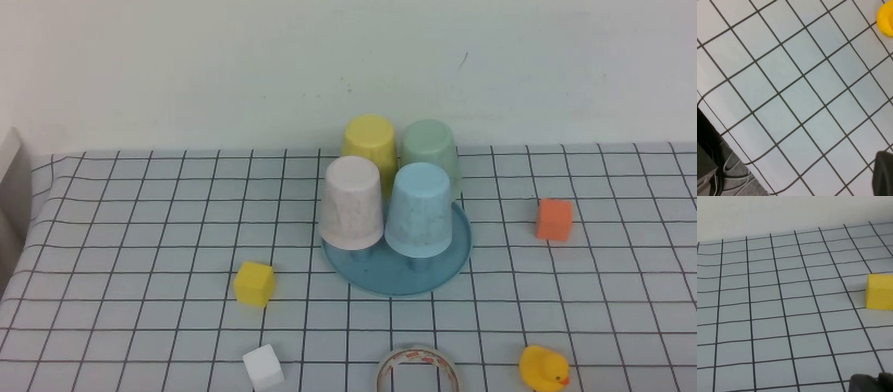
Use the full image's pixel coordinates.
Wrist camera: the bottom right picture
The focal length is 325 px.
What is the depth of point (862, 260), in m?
0.581
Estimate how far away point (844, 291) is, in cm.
51.6
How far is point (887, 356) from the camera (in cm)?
40.2
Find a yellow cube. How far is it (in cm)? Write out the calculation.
Location: (881, 291)
Edges: (880, 310), (882, 274)
Apparent size = sqrt((882 - 880)^2 + (310 - 274)^2) = 36 px
Real size: about 5.1 cm
Distance from the camera = focal length * real size / apparent size = 325 * 5.1 / 36 = 46.0 cm
